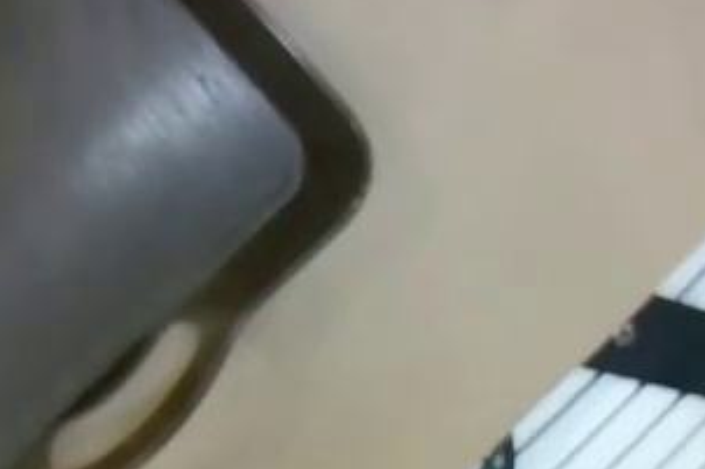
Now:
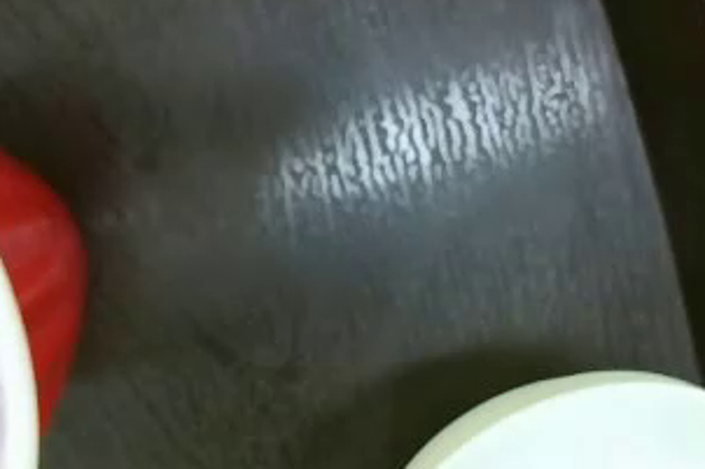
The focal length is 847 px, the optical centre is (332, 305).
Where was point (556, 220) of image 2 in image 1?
out of view
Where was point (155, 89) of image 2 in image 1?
out of view
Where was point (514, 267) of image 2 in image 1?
[26, 25]
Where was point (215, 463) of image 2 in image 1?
out of view
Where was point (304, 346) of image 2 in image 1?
out of view
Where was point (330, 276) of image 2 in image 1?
out of view
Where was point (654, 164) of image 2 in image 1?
out of view
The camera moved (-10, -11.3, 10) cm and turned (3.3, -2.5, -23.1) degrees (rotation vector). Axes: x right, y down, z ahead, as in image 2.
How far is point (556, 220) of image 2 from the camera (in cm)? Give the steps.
In image 1: out of view, so can't triangulate
Depth by eye ≈ 20.2 cm
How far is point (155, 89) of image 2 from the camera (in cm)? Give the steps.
In image 1: out of view, so can't triangulate
Depth by eye ≈ 18.4 cm
